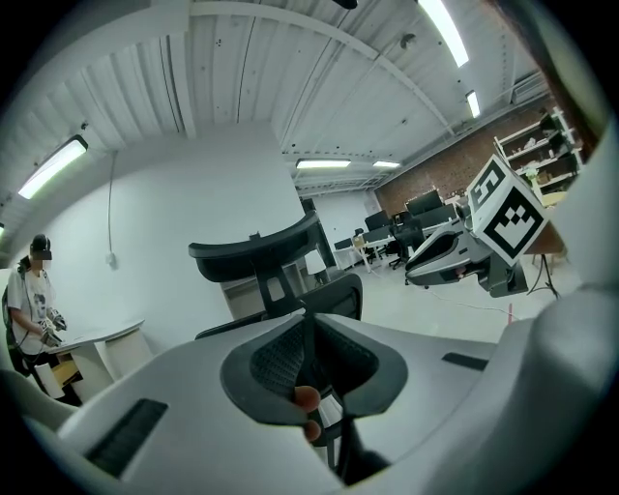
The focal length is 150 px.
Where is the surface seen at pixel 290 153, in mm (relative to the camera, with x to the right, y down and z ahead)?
(-345, -1705, 2401)

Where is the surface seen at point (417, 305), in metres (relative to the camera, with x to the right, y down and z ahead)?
(1.317, 0.724, 1.474)

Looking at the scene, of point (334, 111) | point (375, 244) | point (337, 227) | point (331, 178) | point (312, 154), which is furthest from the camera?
point (337, 227)

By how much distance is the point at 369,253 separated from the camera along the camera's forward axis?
13.374 feet

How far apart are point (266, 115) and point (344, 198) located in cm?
383.6

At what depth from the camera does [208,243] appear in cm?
107.6

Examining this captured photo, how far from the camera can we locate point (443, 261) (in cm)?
12.7

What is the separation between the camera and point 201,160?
1.130 meters

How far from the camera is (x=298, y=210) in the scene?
147.5 cm

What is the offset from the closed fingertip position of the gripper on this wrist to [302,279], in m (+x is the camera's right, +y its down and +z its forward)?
(-0.071, 0.242, 1.135)

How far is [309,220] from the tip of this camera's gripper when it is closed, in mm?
210

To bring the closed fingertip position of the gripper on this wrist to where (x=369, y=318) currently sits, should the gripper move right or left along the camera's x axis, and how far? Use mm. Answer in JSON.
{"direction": "right", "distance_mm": 758}

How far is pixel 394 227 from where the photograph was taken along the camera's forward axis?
78.96 inches

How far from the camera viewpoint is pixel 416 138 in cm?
280.7

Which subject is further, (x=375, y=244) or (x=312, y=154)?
(x=375, y=244)

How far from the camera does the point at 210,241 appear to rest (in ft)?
3.555

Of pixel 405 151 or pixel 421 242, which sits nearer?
pixel 421 242

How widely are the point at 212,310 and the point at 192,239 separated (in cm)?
60.8

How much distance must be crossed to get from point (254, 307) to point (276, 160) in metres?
1.512

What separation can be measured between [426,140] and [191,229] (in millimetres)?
5532

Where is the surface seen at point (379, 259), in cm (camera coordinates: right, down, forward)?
(198.4, 38.7, 388.2)

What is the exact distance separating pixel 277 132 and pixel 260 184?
1.171 m

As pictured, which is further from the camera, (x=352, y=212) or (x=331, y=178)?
(x=352, y=212)

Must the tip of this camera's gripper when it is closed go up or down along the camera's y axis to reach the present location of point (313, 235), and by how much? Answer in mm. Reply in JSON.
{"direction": "up", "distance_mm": 84}

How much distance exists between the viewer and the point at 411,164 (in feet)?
12.812

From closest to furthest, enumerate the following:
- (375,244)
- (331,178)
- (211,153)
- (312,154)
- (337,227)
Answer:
(211,153) → (312,154) → (375,244) → (331,178) → (337,227)

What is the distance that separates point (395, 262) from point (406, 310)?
210.9cm
